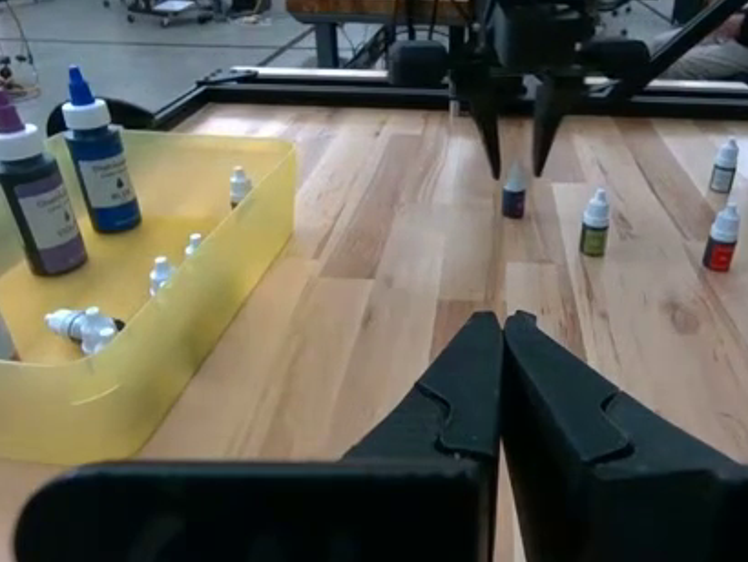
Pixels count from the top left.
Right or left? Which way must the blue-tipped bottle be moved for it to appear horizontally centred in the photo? Right
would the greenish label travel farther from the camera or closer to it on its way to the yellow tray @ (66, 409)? Closer
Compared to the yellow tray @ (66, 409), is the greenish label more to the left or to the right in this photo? Right
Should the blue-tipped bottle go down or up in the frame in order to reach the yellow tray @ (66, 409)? Down
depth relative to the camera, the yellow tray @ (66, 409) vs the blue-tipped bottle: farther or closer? Closer
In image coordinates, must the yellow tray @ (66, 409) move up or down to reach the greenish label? Up
